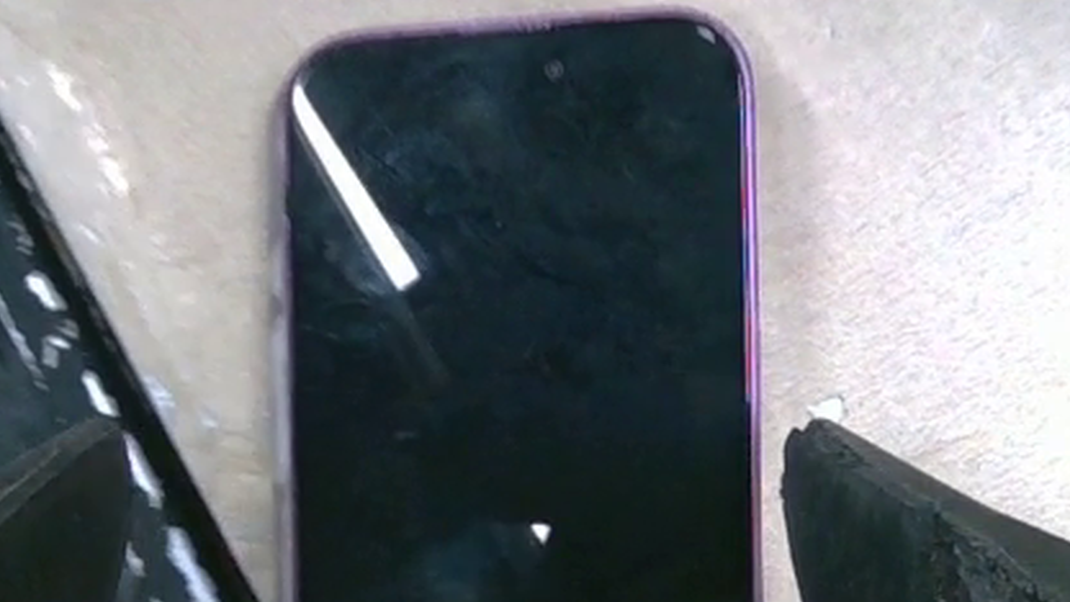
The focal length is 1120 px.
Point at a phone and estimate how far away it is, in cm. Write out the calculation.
Location: (518, 271)
Edges: (284, 470), (754, 470)
Apparent size = 754 - 284 = 470 px
Real size ≈ 7.0 cm
Distance = focal length * real size / apparent size = 1120 * 7.0 / 470 = 16.7 cm
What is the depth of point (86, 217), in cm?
19.7
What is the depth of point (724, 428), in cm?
16.0
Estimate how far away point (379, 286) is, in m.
0.169
